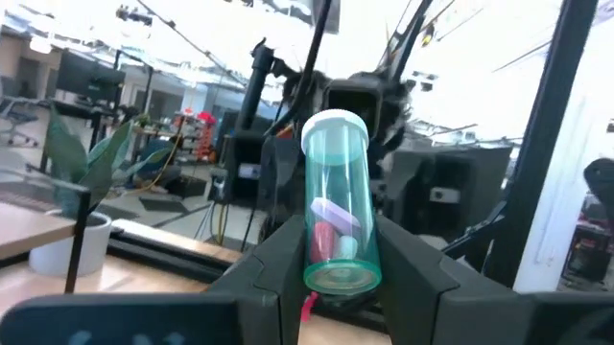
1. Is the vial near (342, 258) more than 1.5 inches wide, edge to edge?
No.
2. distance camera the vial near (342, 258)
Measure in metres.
0.087 metres.
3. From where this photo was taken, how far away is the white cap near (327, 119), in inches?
4.9 inches.
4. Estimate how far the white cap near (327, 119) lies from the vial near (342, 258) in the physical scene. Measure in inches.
2.3 inches.
